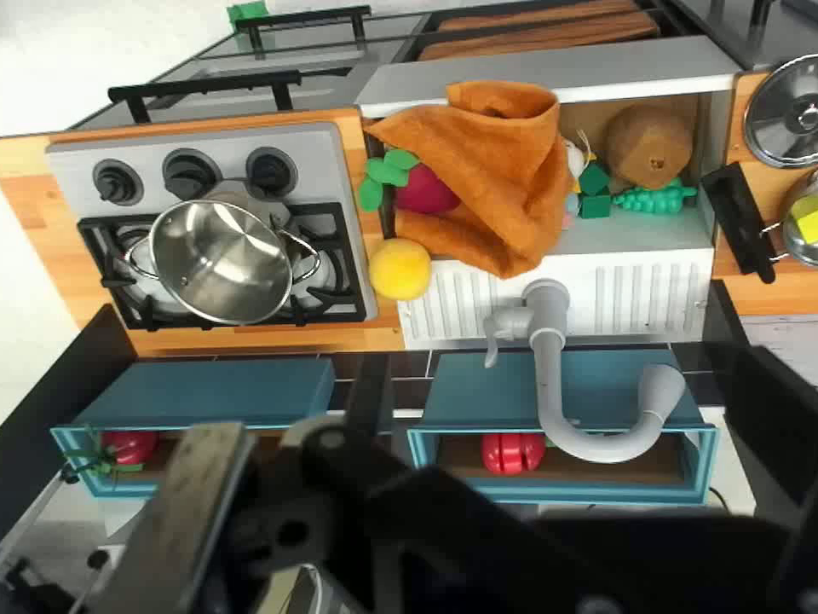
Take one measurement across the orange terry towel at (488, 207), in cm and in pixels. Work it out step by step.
Real size: about 18.2 cm
Endpoints: (453, 85), (508, 276)
Size in the image = sqrt((508 - 453)^2 + (276 - 85)^2) = 199 px
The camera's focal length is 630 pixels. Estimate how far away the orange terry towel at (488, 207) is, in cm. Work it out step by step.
Depth = focal length * real size / size in the image = 630 * 18.2 / 199 = 57.6 cm
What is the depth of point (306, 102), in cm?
59.3
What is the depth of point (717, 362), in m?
0.591
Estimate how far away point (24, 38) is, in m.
1.323
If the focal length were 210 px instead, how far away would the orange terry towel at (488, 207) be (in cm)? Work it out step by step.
Depth = focal length * real size / size in the image = 210 * 18.2 / 199 = 19.2 cm
